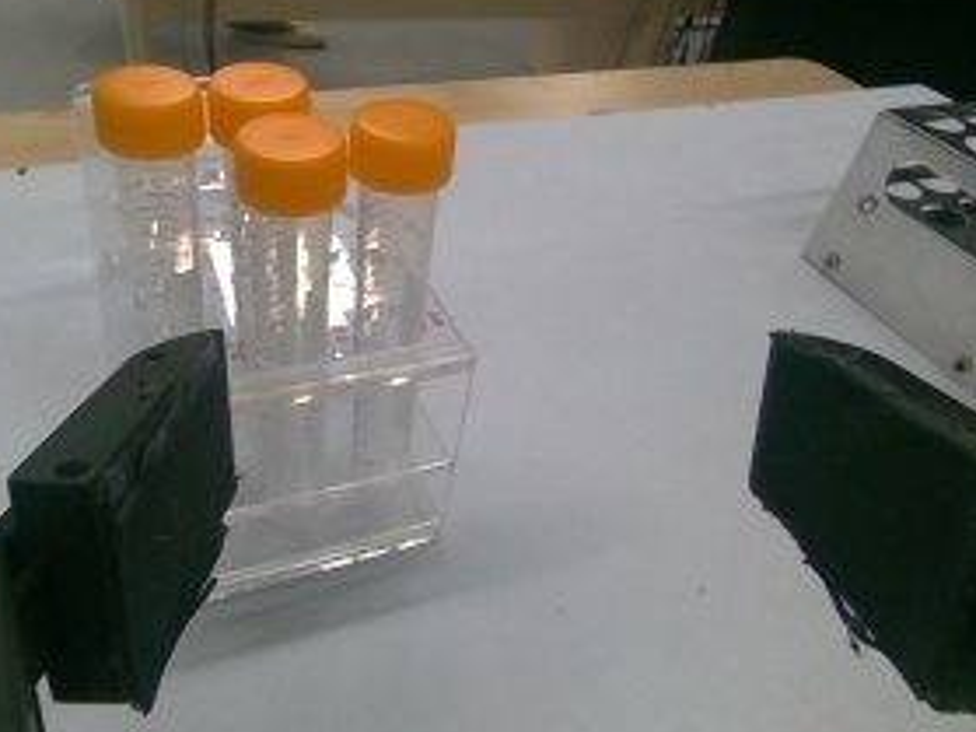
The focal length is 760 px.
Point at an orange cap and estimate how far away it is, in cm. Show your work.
Position in the image: (145, 96)
Opposite edges: (96, 112), (201, 112)
Apparent span = 201 − 96 = 105 px
True span ≈ 1.9 cm
Distance from the camera = focal length × true span ÷ apparent span = 760 × 1.9 ÷ 105 = 13.8 cm
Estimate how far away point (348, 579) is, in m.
0.210
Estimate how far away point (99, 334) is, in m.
0.271
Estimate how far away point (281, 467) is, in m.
0.188
